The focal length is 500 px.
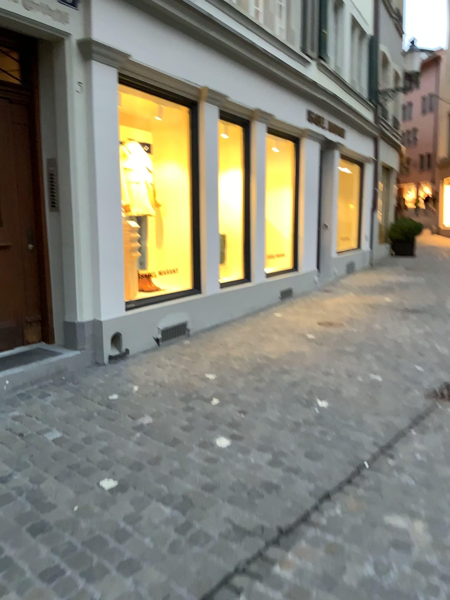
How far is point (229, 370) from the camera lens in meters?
4.28

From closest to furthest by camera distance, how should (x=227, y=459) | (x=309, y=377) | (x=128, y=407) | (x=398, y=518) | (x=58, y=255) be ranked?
(x=398, y=518) < (x=227, y=459) < (x=128, y=407) < (x=309, y=377) < (x=58, y=255)

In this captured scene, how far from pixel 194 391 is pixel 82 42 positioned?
299 centimetres

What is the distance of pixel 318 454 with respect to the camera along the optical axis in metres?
2.84

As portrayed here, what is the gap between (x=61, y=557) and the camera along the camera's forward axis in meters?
1.99

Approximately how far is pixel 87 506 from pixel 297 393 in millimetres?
1892

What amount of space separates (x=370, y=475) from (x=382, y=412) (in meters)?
0.89

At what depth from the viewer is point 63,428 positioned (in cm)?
314

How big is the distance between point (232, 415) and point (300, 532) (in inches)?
49.4

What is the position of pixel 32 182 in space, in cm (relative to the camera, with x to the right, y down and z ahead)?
(-170, -98, 443)

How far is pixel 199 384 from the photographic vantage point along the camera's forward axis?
3.94 m

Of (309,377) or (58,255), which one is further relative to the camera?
(58,255)

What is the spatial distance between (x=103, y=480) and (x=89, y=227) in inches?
95.3

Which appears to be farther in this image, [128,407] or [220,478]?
[128,407]

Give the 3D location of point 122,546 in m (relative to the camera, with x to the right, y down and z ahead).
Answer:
(-0.42, 1.05, 2.06)

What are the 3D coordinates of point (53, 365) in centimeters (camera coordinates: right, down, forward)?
(-140, 60, 410)

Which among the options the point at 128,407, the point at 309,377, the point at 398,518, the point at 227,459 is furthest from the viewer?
the point at 309,377

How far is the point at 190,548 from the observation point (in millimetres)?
2059

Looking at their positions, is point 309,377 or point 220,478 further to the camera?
point 309,377

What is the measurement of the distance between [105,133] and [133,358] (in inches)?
79.6

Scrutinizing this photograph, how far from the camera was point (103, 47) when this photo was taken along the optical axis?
4.20m

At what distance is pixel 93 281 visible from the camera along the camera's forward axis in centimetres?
440

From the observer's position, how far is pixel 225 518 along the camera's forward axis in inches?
89.2
